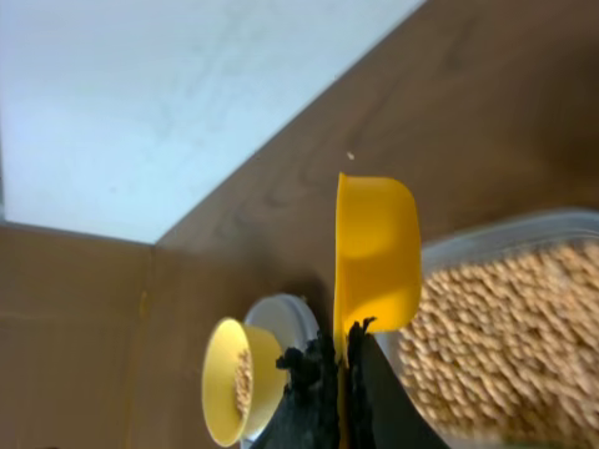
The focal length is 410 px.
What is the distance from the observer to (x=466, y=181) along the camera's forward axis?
1.020ft

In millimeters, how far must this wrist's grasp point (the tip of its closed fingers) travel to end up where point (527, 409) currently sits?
160

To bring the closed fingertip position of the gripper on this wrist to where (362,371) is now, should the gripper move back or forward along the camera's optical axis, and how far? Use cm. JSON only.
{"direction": "back", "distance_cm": 2.2}

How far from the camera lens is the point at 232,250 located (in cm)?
68.9

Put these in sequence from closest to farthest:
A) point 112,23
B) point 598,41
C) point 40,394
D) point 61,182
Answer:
point 598,41
point 112,23
point 61,182
point 40,394

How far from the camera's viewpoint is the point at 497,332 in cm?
21.8

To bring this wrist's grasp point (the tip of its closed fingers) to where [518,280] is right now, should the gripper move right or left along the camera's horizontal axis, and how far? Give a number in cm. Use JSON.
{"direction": "right", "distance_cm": 11.0}

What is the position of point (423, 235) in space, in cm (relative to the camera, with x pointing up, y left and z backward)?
(-0.9, -10.6, -33.7)

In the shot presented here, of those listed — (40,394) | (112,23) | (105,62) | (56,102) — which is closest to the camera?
(112,23)

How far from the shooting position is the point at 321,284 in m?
0.451

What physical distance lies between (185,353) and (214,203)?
11.50 inches

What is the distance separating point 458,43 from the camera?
0.345 metres

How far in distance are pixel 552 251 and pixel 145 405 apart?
98.0 cm

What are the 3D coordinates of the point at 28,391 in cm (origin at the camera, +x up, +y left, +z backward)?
(-38.3, 62.2, -97.7)

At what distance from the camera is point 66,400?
1.006m

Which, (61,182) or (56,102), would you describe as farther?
(61,182)

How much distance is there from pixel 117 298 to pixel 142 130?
640 millimetres

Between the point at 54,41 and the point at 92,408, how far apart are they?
885 millimetres

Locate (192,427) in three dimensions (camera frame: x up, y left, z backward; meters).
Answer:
(-0.336, 0.175, -0.685)

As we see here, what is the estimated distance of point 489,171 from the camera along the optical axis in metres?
0.294

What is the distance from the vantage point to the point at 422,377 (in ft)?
0.782

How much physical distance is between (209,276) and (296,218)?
11.81 inches

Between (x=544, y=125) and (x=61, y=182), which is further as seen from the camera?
(x=61, y=182)

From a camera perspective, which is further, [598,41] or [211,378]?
[211,378]

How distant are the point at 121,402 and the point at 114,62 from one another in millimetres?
879

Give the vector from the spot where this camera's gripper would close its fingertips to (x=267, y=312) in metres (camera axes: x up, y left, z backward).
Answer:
(-0.063, 0.041, -0.359)

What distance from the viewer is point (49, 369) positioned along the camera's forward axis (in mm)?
1007
